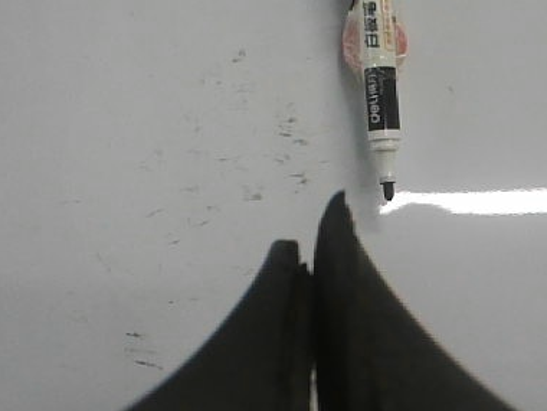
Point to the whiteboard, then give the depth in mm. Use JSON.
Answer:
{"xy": [45, 32], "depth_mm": 329}

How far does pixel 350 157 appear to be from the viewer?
1.039ft

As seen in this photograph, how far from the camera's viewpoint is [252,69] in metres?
0.321

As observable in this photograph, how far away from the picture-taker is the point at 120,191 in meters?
0.327

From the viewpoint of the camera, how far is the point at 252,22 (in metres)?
0.320

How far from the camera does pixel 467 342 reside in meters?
0.314

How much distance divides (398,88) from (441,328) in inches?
4.24

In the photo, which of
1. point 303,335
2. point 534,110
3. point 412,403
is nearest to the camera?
point 412,403

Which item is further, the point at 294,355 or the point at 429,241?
the point at 429,241

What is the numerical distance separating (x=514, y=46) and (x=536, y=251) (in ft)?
0.303

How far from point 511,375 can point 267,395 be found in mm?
264

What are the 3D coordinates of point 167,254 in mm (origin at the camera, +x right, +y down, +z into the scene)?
(-47, 21, 325)

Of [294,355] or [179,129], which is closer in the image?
[294,355]

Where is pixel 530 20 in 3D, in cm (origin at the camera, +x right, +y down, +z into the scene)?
(11.7, -8.4, 31.0)

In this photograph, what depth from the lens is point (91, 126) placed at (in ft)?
1.077

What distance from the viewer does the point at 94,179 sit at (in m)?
0.328

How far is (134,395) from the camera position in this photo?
1.071ft
